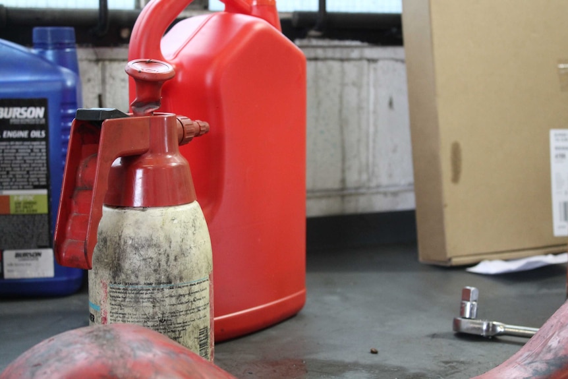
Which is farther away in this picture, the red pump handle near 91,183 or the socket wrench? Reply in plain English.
The more distant is the socket wrench.
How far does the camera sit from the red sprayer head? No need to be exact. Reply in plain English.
The depth is 75 centimetres.
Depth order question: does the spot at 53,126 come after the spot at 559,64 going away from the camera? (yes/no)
no
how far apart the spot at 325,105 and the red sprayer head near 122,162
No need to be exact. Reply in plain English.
Estimated: 69 centimetres.
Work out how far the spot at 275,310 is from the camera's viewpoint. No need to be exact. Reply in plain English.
About 100 centimetres.
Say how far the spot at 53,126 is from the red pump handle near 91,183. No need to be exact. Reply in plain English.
About 38 centimetres apart.
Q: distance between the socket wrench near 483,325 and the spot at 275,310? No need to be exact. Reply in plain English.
It comes to 21 centimetres.
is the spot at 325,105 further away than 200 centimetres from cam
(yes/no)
no
